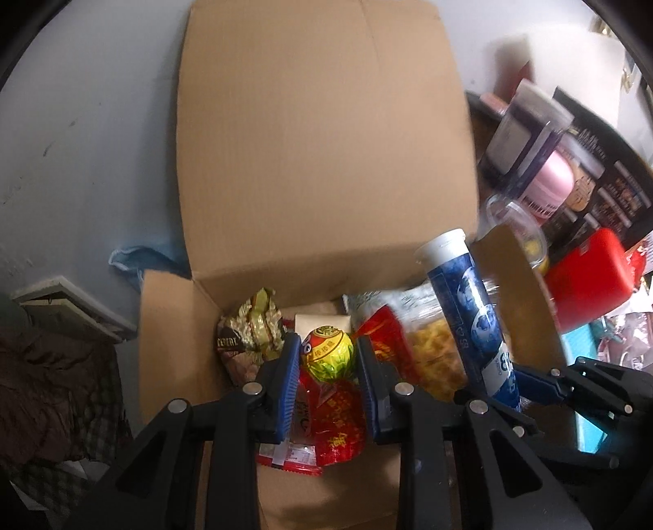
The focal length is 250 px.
**What's the distance to the surface at <261, 67> from the camera position in cm?**
11.7

**Out of the surface at <346, 303> and the surface at <419, 119>, which one is the farther away?**
surface at <346, 303>

**Tell me the distance between the surface at <334, 297> and the surface at <232, 220>. [cm]**
12.2

**depth of the surface at <334, 297>
[cm]**
23.2

**Is the surface at <243, 282> more distant from the camera than 40 centimeters? Reply YES or NO.**
NO

**Give an estimate of the distance between the surface at <443, 334> and the surface at <419, 119>. [cm]**
15.4

**How far into the scene is the surface at <232, 220>, counting from the camera in cm?**
14.3

